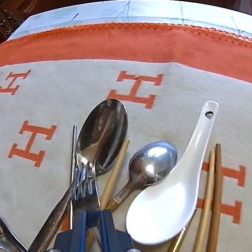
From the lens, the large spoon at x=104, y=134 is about 15.2 cm away.
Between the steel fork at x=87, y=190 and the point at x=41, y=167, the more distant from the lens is the point at x=41, y=167.
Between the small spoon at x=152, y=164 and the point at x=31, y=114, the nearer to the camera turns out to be the small spoon at x=152, y=164.
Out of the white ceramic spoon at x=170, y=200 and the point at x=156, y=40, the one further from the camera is the point at x=156, y=40.
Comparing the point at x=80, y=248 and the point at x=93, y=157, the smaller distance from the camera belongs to the point at x=80, y=248.
